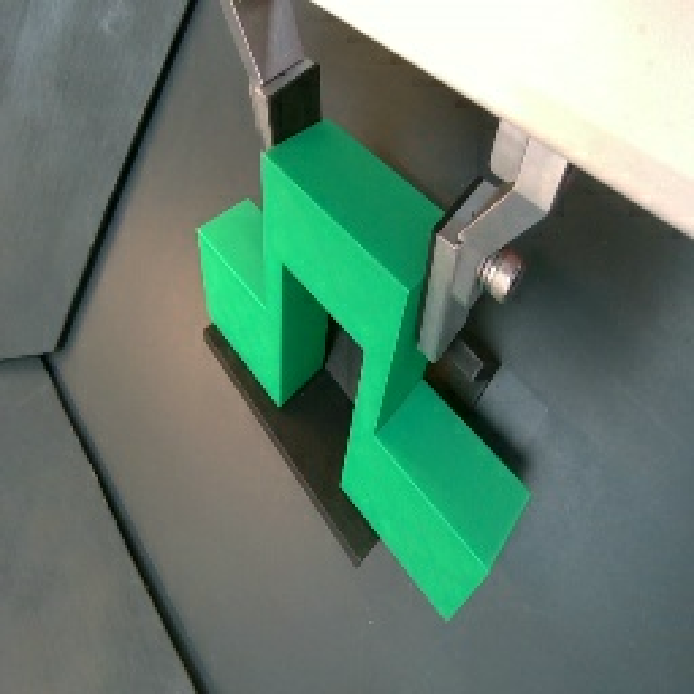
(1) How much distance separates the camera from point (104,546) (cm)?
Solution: 29.5 centimetres
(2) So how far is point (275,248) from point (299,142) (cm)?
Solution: 3.0 centimetres
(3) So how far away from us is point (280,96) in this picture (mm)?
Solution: 140 millimetres
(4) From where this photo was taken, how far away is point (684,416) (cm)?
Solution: 15.9 centimetres
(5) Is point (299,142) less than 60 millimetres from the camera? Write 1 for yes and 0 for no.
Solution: 0
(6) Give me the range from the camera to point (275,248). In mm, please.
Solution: 160 millimetres
